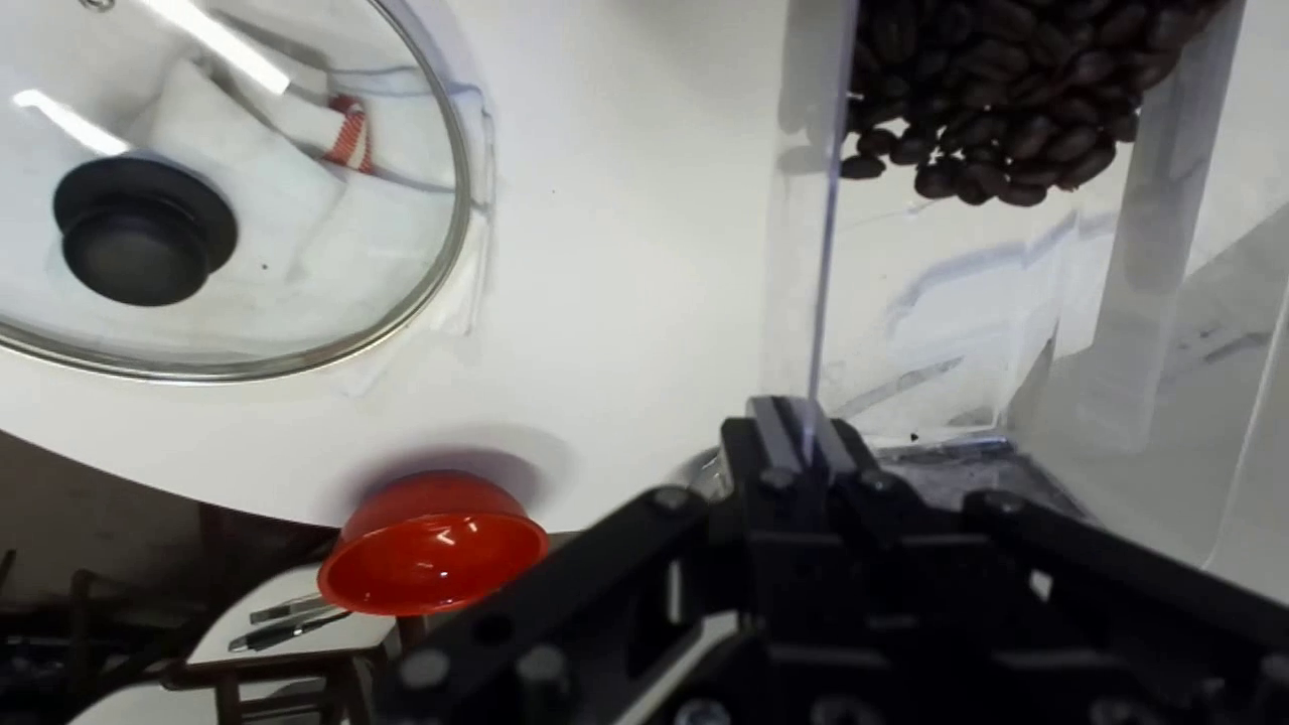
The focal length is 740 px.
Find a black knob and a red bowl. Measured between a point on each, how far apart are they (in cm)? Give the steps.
Black knob: pixel (145, 220), depth ≈ 26.6 cm
Red bowl: pixel (440, 540), depth ≈ 59.6 cm
Gap across the image ≈ 19.5 cm
Depth gap = 59.6 − 26.6 = 33.0 cm
Straight-line distance = √(gap across the image² + depth gap²) = √(19.5² + 33.0²) = 38.3 cm
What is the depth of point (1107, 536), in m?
0.12
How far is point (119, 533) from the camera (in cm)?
182.8
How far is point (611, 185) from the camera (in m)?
0.38
